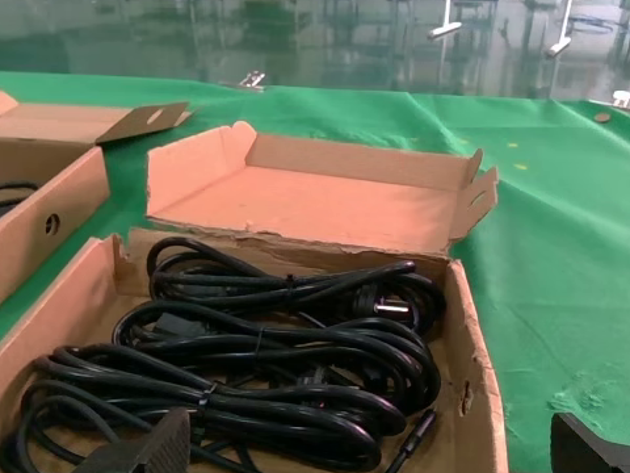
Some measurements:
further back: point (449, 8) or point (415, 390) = Point (449, 8)
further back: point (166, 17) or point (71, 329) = Point (166, 17)
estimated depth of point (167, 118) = 57.8 centimetres
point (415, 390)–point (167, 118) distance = 43.1 centimetres
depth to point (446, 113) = 62.8 centimetres
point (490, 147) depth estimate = 55.0 centimetres
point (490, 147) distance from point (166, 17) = 393.1 centimetres
